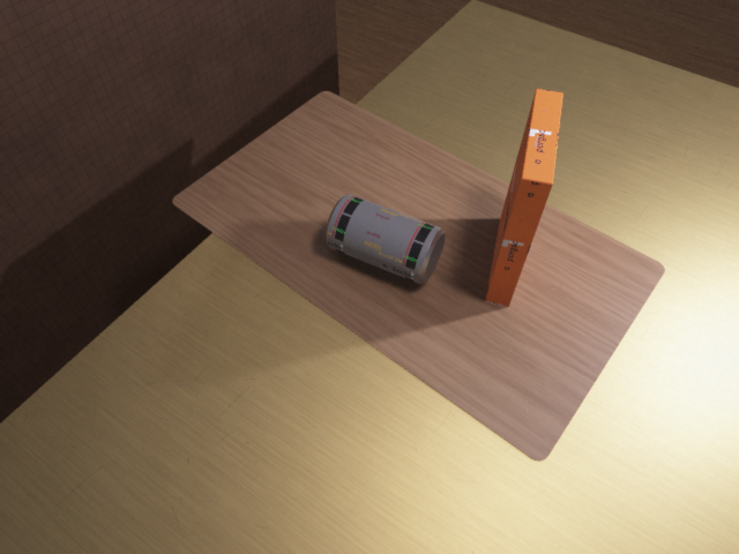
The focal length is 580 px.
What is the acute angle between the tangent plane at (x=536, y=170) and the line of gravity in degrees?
90
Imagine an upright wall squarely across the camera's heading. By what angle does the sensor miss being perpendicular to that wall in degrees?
36
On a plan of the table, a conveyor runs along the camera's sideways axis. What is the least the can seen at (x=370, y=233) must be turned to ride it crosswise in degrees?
63
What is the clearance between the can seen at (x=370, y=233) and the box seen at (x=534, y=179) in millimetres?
58
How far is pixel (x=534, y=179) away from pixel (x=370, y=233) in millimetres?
196
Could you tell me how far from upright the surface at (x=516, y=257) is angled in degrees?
0
